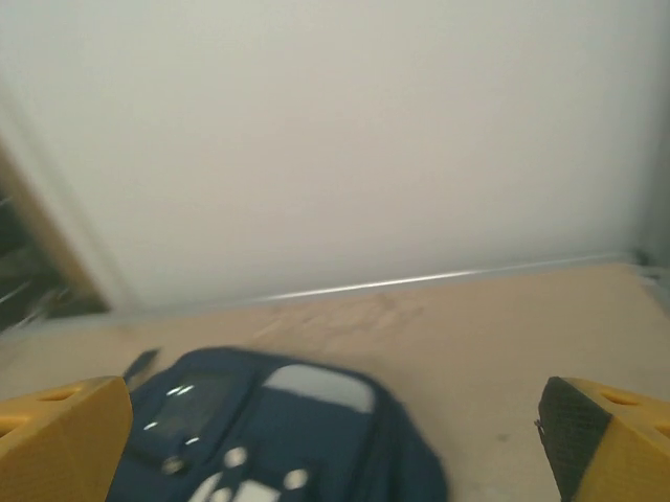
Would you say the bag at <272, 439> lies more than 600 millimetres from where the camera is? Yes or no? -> No
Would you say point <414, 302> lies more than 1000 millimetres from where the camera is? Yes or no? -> No
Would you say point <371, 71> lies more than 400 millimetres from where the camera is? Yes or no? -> Yes
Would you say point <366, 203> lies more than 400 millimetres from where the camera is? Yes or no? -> Yes
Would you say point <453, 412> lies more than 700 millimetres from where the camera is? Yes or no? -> No
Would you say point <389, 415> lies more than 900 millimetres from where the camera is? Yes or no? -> No
